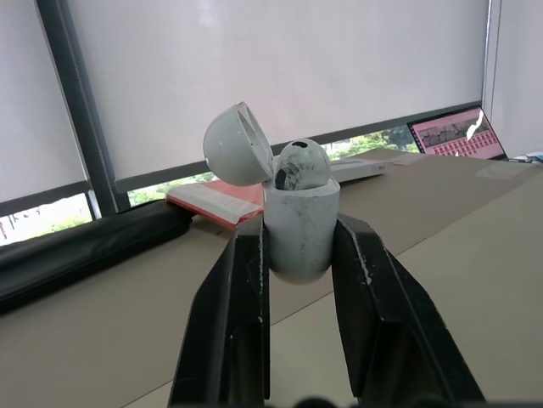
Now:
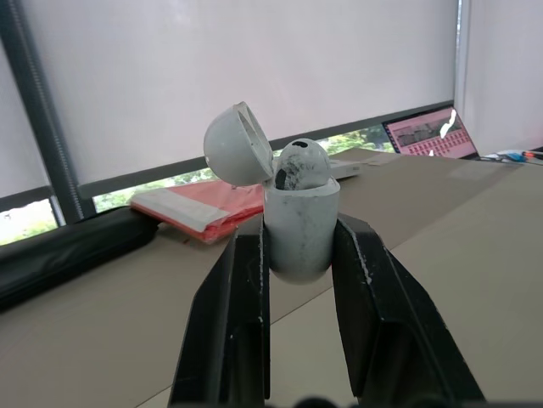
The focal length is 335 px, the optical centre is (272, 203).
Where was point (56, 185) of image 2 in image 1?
[94, 180]
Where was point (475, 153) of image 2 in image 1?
[503, 154]
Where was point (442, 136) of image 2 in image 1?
[468, 137]
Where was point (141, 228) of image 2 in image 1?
[177, 219]
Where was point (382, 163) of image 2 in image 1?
[408, 163]
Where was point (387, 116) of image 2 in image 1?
[412, 117]
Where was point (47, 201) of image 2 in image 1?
[82, 195]
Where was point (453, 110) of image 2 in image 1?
[481, 110]
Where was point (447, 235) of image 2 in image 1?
[474, 232]
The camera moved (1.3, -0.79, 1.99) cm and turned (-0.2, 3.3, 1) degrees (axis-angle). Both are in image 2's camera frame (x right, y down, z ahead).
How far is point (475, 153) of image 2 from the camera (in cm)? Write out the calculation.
Match in image 1: (503, 154)
Lens distortion: small
Corrected for the turn = (503, 154) rotated by (0.2, -3.3, -1) degrees = (475, 151)
Shift in y = 151 - 153 = -2 px, too small to triangulate
Estimated depth ≈ 107.9 cm
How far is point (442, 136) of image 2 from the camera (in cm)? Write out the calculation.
Match in image 1: (468, 137)
Lens distortion: small
Corrected for the turn = (468, 137) rotated by (0.2, -3.3, -1) degrees = (442, 135)
Shift in y = 135 - 136 = -1 px, too small to triangulate
Estimated depth ≈ 105.6 cm
